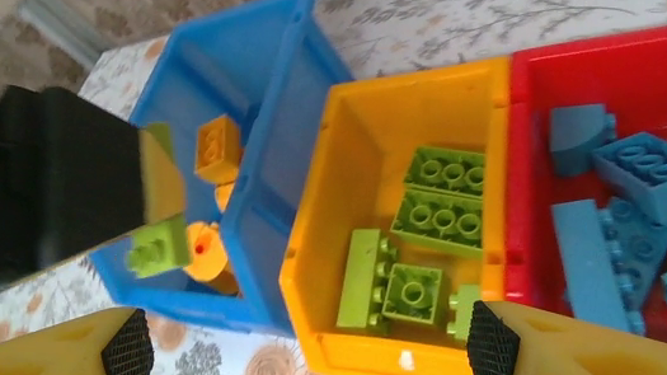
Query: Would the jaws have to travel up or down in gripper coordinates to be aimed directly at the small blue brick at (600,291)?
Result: For pointing at the small blue brick at (600,291), the required vertical shift in the gripper frame is down.
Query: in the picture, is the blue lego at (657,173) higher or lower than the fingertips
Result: In the picture, the blue lego at (657,173) appears higher than the fingertips.
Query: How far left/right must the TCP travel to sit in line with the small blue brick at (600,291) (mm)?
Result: Roughly 128mm right for the small blue brick at (600,291).
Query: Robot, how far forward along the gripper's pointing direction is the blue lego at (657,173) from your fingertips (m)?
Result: Around 0.141m forward.
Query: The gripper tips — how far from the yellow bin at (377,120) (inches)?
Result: I'd put it at 10.5in.
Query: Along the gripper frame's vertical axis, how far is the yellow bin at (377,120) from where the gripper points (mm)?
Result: The TCP, moving up or down in the end effector's frame to center on the yellow bin at (377,120), needs to go 65mm down.
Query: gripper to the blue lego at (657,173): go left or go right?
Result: From what I can see, right.
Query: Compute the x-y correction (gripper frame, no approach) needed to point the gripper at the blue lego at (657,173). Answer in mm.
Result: In the end effector's frame, pointing the fingers straight at the blue lego at (657,173) calls for a shift of 175mm right and 47mm down.
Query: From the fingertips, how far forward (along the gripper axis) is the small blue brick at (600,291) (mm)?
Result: Roughly 94mm ahead of the tips.
